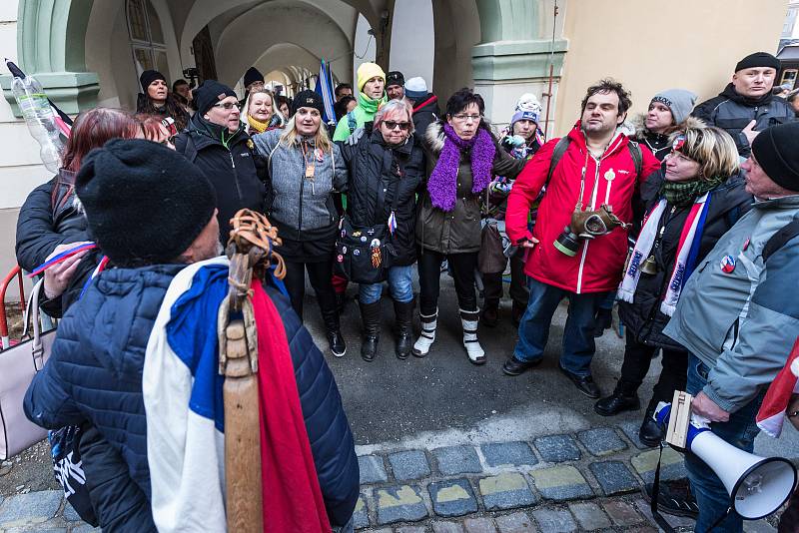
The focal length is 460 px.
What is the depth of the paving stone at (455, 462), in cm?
249.4
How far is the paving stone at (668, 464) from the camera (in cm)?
247.1
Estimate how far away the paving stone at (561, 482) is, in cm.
233.8
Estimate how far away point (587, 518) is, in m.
2.172
